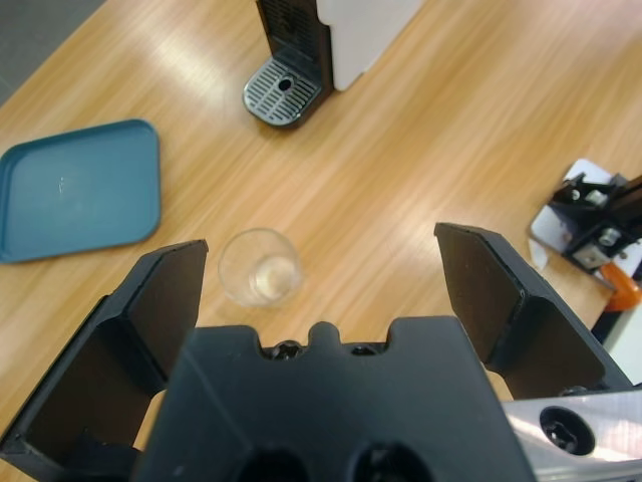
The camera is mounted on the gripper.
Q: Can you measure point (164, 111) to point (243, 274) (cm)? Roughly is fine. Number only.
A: 25
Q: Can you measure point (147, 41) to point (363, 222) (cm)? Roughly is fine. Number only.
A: 41
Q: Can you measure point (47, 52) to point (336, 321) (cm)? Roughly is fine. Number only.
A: 212
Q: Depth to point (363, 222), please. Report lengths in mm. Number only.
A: 345
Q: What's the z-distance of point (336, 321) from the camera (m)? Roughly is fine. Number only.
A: 0.33
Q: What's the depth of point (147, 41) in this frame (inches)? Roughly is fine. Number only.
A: 17
